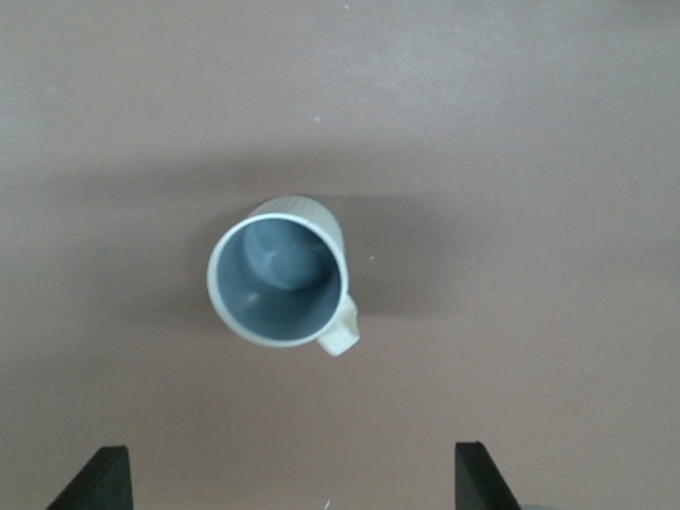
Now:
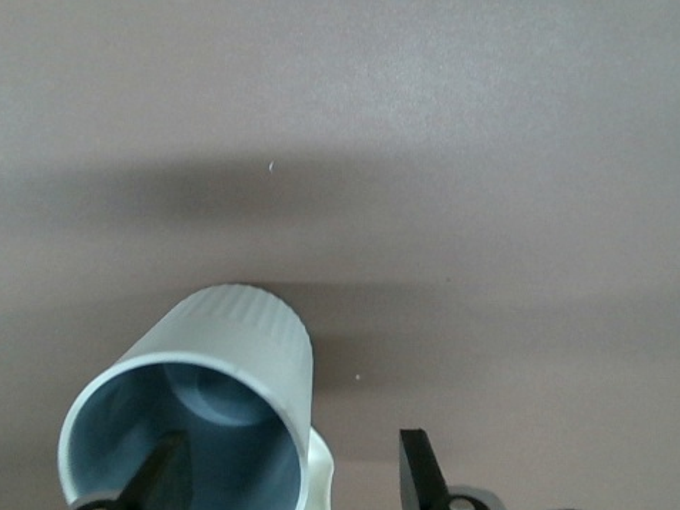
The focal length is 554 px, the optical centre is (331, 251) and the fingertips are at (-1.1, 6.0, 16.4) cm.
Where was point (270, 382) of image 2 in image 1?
[328, 232]
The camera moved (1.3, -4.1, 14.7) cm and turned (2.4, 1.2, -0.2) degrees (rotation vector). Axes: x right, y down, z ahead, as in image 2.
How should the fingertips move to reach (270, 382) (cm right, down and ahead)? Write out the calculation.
In image 1: (328, 232)
Lens distortion: small
Without the rotation = (328, 232) rotated by (-2.4, -1.2, 0.2) degrees = (316, 255)
Shift in y = 255 - 382 = -127 px
Pixels from centre = 255 - 251 = 4 px
Depth = (focal length * move down - pixels from centre * move ahead) / shift = (554 * (-4.1) - 4 * 14.7) / (-127) = (-2271.4 - 58.8) / (-127) = -2330.2 / (-127) = 18.3 cm
Right of the camera = (x - centre x) * depth / focal length = (270 - 331) * 18.3 / 554 = -2.0 cm
Down from the camera = (y - centre y) * depth / focal length = (382 - 251) * 18.3 / 554 = 4.3 cm
From the fingertips = (right, down, depth) - fingertips = (-2.0, 4.3, 18.3) - (-1.1, 6.0, 16.4) = (-0.9, -1.7, 1.9) cm
Is that point where the fingertips would close? no
